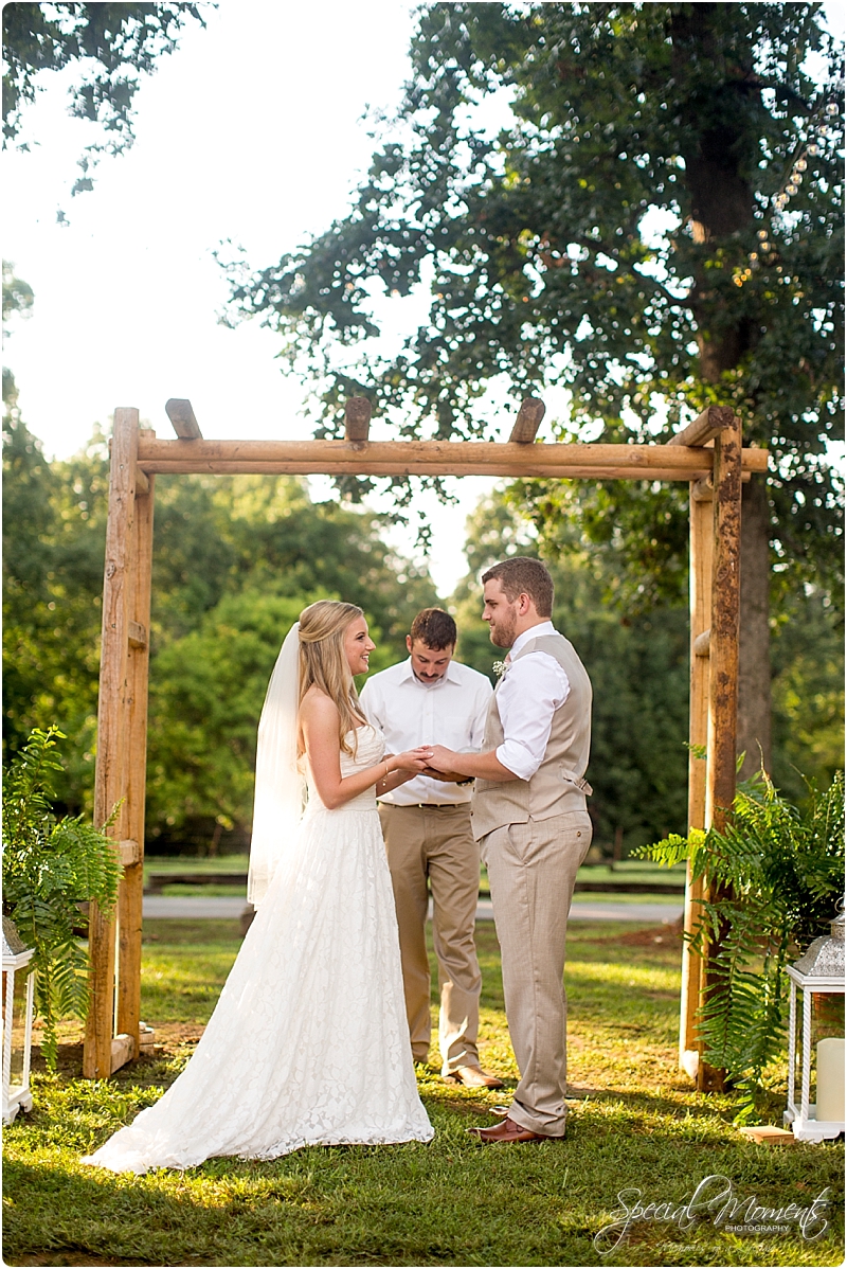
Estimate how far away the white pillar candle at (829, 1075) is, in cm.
453.5
